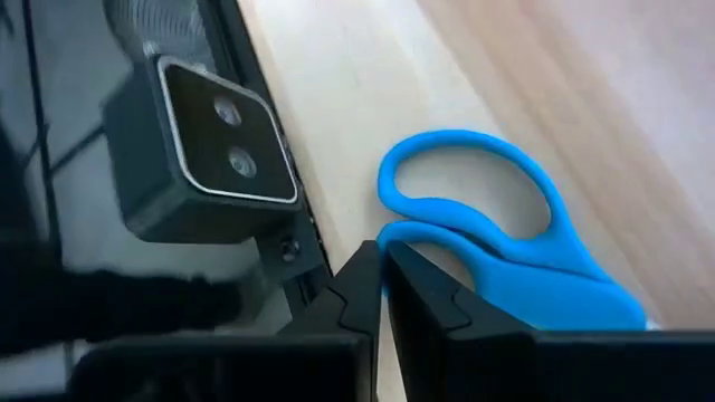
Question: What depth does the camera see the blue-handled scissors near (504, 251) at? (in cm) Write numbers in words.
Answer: Ten centimetres

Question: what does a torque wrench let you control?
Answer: How tightly a fastener is turned.

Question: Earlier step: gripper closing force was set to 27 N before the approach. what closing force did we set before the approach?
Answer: 27 N

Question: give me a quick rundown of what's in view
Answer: A pair of blue-handled scissors lies on a light wooden surface, with the dark gripper jaws right at the handles. To the left, past the table edge, there's a black boxy device with two round lens-like circles on its face. The floor behind it is grey and blurry, with some dark cables or bars.

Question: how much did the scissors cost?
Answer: Can't tell the price from a photo.

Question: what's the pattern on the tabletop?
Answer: It has a light wood grain with bands of paler and darker tan.

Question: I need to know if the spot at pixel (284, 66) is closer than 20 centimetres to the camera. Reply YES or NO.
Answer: YES

